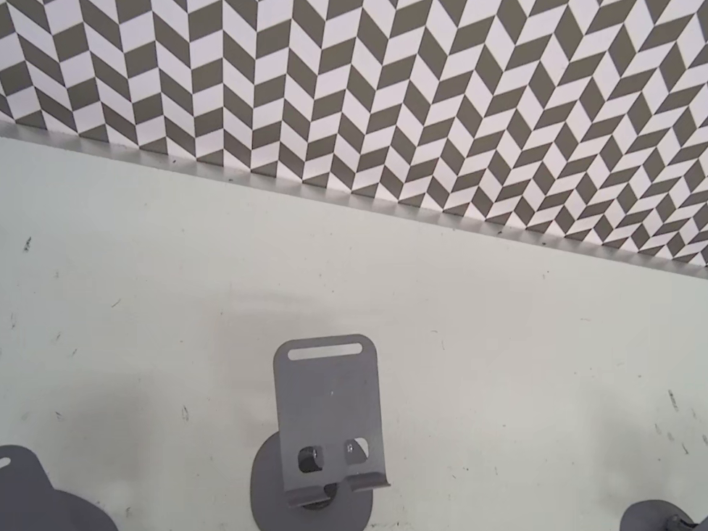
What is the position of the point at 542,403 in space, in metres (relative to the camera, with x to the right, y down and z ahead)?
(0.165, 0.113, 0.401)

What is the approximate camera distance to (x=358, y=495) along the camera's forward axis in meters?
0.316

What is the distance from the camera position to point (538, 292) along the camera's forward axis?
0.477m

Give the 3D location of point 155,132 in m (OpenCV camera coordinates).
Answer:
(-0.177, -0.105, 0.482)

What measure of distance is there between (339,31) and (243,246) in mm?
176

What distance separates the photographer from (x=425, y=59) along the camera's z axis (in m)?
0.433

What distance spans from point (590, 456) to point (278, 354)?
11.24 inches

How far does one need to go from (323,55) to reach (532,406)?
0.321 meters

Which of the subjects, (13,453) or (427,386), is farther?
(427,386)

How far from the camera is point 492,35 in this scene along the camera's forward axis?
1.374ft

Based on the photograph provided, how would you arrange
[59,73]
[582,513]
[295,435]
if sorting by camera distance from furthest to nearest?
[59,73]
[582,513]
[295,435]

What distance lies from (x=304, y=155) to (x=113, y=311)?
22.5 cm

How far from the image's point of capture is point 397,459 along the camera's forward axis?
1.118 ft

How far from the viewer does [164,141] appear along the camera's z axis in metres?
0.488

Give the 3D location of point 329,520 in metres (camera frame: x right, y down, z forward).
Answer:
(-0.016, 0.161, 0.302)

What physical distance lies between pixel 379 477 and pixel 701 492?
319 mm

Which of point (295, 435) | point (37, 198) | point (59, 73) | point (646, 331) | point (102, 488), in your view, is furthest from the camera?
point (646, 331)

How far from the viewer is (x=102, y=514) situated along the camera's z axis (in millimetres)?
278

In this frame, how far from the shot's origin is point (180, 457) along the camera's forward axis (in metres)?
0.310

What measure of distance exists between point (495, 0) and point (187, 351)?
0.337 meters

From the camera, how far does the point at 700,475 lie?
391 mm

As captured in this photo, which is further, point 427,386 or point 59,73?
point 59,73

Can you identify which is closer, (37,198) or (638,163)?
(37,198)
